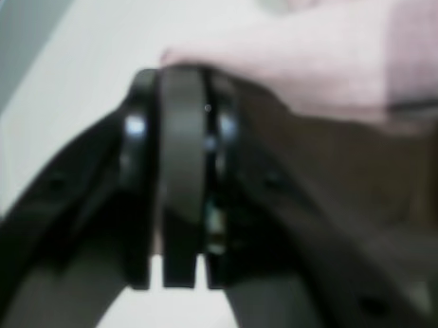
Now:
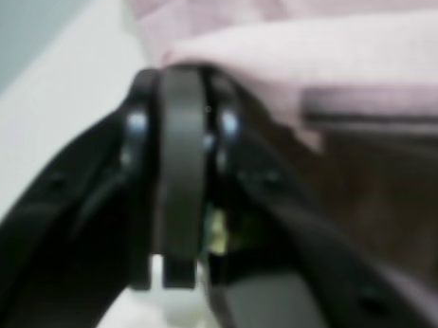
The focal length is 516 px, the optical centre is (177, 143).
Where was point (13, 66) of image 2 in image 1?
out of view
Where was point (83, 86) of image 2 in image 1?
out of view
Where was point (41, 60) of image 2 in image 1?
out of view
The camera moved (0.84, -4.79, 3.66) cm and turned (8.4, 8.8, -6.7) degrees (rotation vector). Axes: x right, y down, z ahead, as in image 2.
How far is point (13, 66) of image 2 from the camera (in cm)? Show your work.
In image 1: out of view, so can't triangulate
Estimated depth ≈ 34.8 cm
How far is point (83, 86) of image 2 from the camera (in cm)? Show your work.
In image 1: out of view, so can't triangulate
Estimated depth ≈ 28.5 cm
